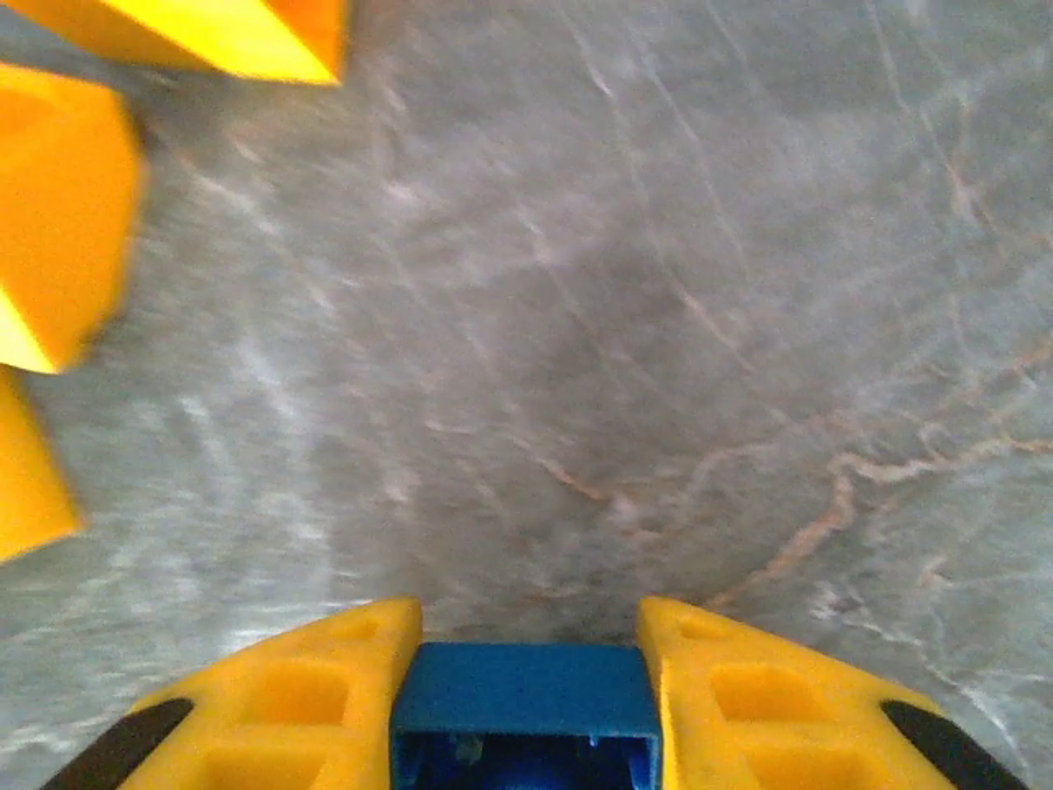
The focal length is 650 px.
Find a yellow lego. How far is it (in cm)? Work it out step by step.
Location: (260, 40)
Edges: (71, 41), (343, 41)
Apparent size = 343 − 71 = 272 px
Actual size ≈ 3.9 cm
Distance from the camera = focal length × actual size / apparent size = 650 × 3.9 / 272 = 9.3 cm
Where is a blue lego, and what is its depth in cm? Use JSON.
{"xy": [487, 716], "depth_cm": 7.6}
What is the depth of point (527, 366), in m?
0.099
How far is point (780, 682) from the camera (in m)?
0.071
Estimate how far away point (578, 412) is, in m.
0.099
